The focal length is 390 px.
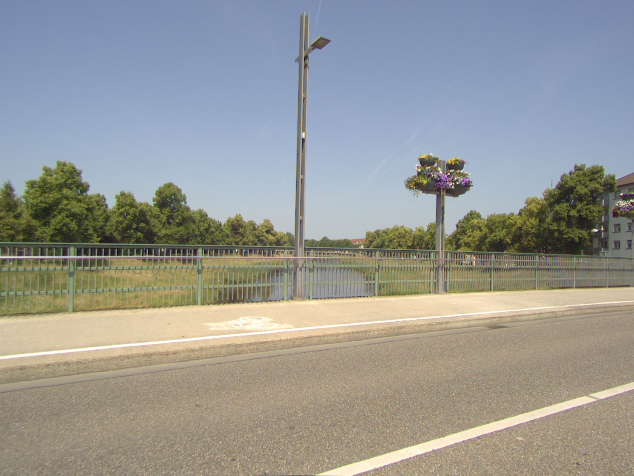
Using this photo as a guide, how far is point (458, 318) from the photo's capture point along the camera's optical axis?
8.04 meters

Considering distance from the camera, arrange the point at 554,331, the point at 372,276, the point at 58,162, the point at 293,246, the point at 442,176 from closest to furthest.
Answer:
1. the point at 554,331
2. the point at 293,246
3. the point at 372,276
4. the point at 442,176
5. the point at 58,162

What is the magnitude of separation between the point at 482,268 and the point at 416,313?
6.31 metres

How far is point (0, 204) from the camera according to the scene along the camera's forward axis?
49763mm

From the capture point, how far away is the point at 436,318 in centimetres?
774

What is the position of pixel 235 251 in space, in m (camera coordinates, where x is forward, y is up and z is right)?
(8.90, -0.31, -1.88)

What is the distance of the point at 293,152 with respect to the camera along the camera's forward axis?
32.3ft

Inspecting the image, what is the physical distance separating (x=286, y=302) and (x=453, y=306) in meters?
3.92

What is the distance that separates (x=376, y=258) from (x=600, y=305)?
607 cm

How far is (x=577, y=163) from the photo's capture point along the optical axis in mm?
70945

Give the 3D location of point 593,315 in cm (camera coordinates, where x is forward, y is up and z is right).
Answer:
(940, -174, 643)

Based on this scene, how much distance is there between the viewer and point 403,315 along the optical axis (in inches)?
309

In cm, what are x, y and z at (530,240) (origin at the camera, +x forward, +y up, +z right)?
(7569, -39, 4023)

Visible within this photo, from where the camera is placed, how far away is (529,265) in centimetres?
1461

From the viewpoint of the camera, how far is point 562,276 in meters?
15.7

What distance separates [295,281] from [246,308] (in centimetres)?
192

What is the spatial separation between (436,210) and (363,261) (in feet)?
10.3

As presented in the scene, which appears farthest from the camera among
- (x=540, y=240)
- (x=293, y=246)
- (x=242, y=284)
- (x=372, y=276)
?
(x=540, y=240)

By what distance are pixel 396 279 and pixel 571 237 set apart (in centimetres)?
6982

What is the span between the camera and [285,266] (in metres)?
9.67

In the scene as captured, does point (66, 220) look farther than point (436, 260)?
Yes

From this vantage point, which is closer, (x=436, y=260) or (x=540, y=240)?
(x=436, y=260)

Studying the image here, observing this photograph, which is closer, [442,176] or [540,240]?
[442,176]
